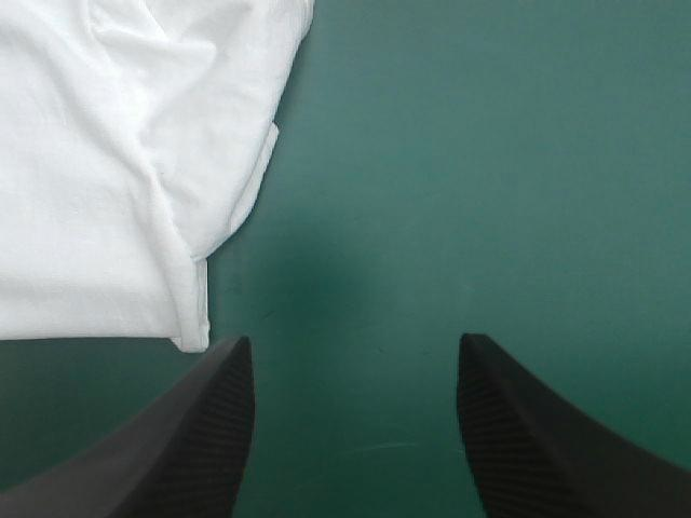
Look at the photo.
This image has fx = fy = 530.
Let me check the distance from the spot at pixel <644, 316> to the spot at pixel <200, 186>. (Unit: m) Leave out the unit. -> 0.259
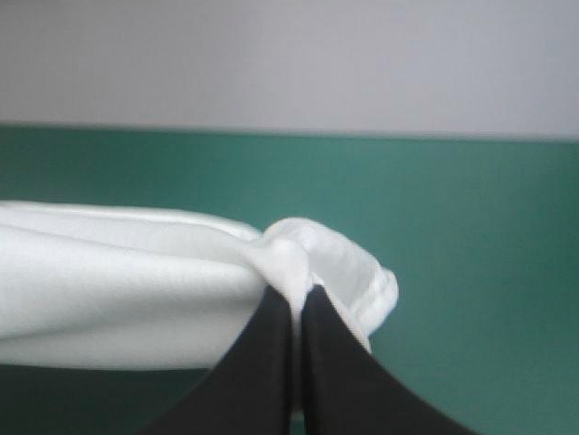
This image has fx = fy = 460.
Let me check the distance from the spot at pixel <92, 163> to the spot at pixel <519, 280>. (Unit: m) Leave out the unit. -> 0.390
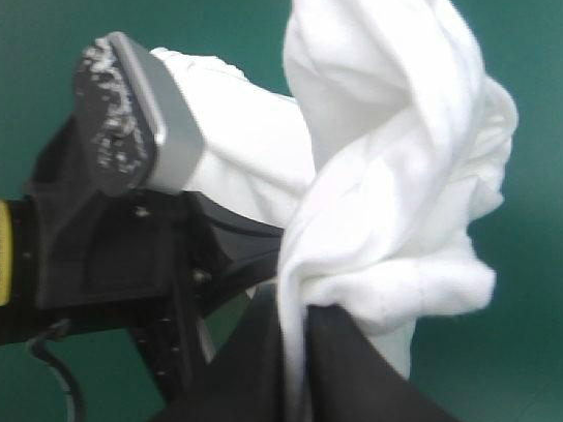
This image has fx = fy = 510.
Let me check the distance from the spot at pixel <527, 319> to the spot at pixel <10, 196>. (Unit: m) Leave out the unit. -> 0.453
